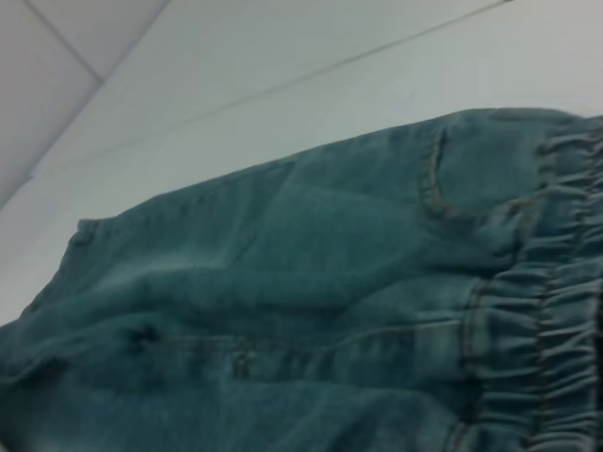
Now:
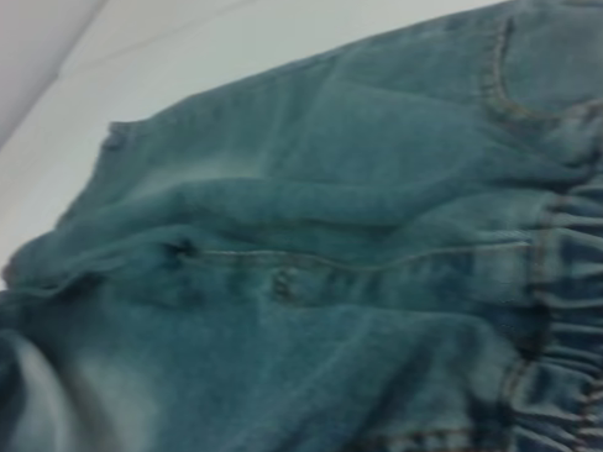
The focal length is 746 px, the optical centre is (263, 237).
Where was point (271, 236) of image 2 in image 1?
[231, 321]
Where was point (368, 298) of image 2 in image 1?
[322, 375]
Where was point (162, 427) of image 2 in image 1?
out of view
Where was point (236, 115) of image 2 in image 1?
[201, 212]
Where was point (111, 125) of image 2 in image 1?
[81, 222]
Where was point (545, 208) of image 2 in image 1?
[474, 291]
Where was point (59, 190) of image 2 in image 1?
[25, 284]
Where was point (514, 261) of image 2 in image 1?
[449, 337]
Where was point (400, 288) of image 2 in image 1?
[350, 365]
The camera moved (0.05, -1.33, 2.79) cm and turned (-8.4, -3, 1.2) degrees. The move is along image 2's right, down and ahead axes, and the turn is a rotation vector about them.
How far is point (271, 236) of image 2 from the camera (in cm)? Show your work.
In image 1: (231, 321)
Lens distortion: small
Without the rotation = (231, 321) rotated by (8.4, 3, -1.2) degrees = (271, 211)
Shift in y = 211 - 236 = -25 px
Pixels from centre = 211 - 237 = -26 px
Depth = (focal length * move down - pixels from centre * move ahead) / shift = (746 * (-1.33) - (-26) * 2.79) / (-25) = (-992.18 - (-72.54)) / (-25) = -919.64 / (-25) = 36.8 cm
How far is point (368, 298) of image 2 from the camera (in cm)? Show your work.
In image 1: (322, 375)
Lens distortion: small
Without the rotation = (322, 375) rotated by (8.4, 3, -1.2) degrees = (362, 263)
Shift in y = 263 - 298 = -35 px
Pixels from centre = 263 - 237 = 26 px
Depth = (focal length * move down - pixels from centre * move ahead) / shift = (746 * (-1.33) - 26 * 2.79) / (-35) = (-992.18 - 72.54) / (-35) = -1064.72 / (-35) = 30.4 cm
